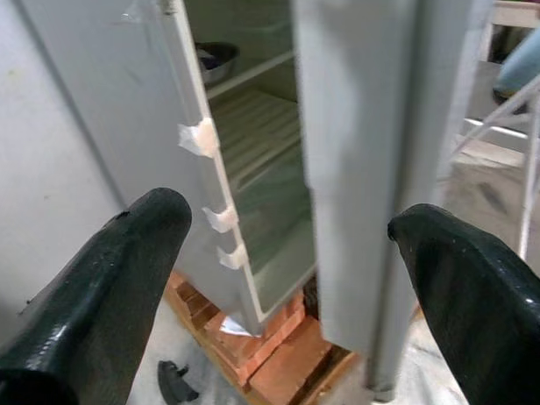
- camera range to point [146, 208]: 9 cm.
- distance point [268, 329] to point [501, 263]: 72 cm.
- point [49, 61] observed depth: 67 cm.
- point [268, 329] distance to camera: 74 cm.
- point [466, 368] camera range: 7 cm.
